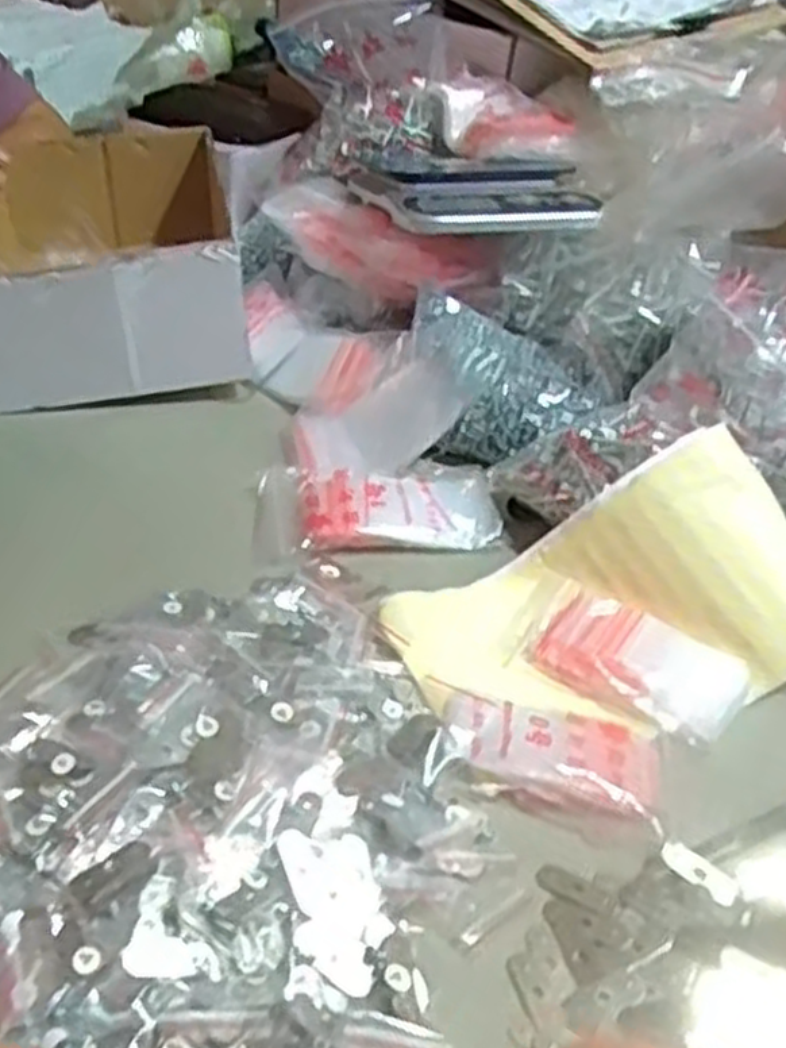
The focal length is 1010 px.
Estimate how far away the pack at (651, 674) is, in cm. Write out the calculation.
Opposite edges: (545, 618), (735, 714)
Real size ~ 10.8 cm
Size in pixels = sqrt((735 - 545)**2 + (714 - 618)**2) = 213 px
Depth = focal length * real size / size in pixels = 1010 * 10.8 / 213 = 51.2 cm
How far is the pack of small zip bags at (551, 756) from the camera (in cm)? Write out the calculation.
Opposite edges: (441, 715), (659, 781)
Real size ~ 10.4 cm
Size in pixels = sqrt((659 - 441)**2 + (781 - 715)**2) = 228 px
Depth = focal length * real size / size in pixels = 1010 * 10.4 / 228 = 46.1 cm
